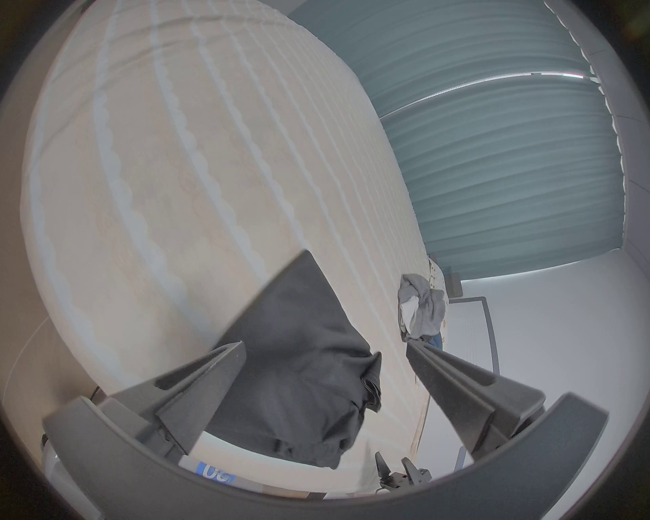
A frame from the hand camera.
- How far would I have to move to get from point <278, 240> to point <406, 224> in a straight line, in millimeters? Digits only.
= 771
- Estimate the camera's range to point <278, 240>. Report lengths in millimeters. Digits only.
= 199
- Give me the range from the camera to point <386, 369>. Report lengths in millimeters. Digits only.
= 386
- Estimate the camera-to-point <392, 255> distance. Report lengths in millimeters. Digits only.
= 520
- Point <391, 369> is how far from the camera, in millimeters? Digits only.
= 414
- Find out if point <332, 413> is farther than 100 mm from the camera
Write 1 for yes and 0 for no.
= 1
